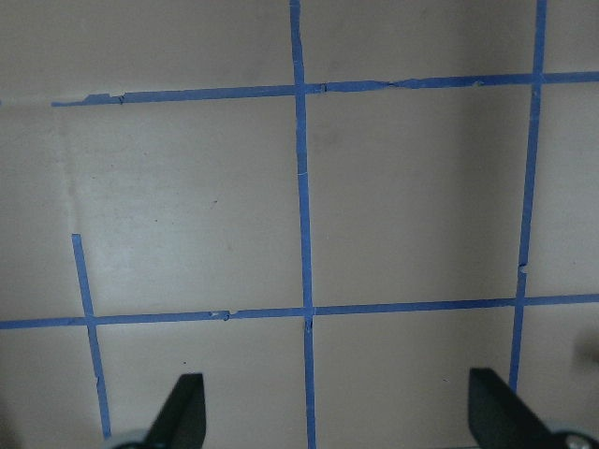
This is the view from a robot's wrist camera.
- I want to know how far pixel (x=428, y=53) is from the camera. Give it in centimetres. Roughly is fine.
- 42 centimeters
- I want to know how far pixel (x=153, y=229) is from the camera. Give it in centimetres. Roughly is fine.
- 46 centimeters
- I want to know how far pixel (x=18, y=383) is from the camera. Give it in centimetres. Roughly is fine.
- 51 centimeters
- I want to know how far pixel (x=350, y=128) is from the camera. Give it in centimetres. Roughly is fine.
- 44 centimeters
